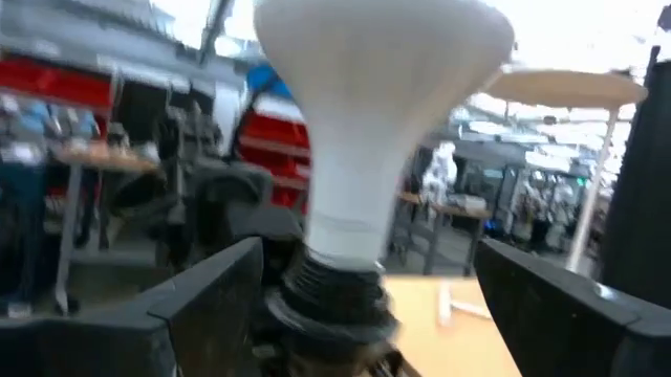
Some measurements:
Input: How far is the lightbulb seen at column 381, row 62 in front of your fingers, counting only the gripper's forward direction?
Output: 0.029 m or so.
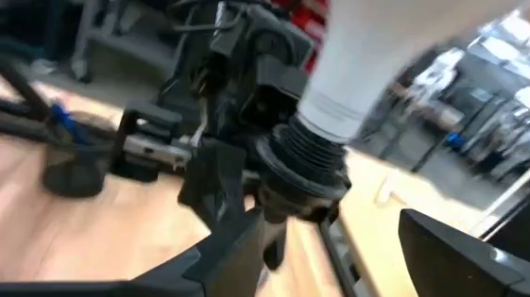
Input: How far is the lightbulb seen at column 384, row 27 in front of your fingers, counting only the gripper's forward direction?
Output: 0.042 m or so.
